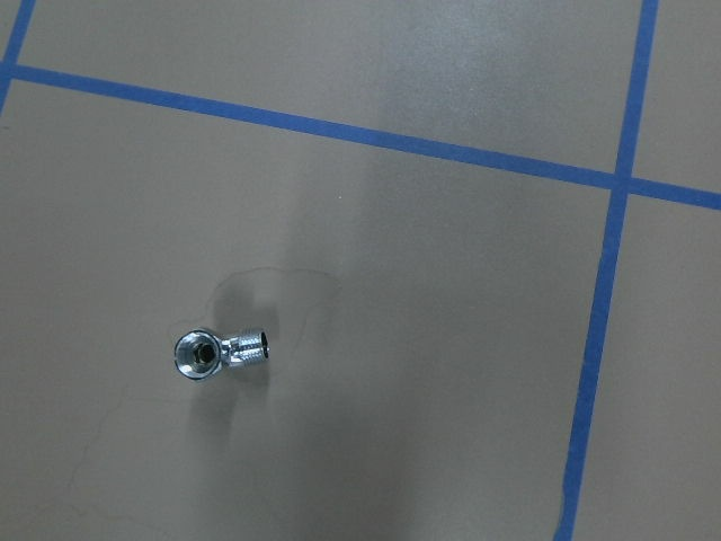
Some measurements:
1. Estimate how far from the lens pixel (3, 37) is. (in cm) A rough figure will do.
35 cm
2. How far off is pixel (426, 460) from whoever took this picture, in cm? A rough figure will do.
30 cm
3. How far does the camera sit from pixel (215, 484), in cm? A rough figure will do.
31 cm
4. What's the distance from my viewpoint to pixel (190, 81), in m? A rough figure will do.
0.34 m
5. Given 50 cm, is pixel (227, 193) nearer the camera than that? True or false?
True
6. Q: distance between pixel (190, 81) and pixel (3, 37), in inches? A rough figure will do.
5 in
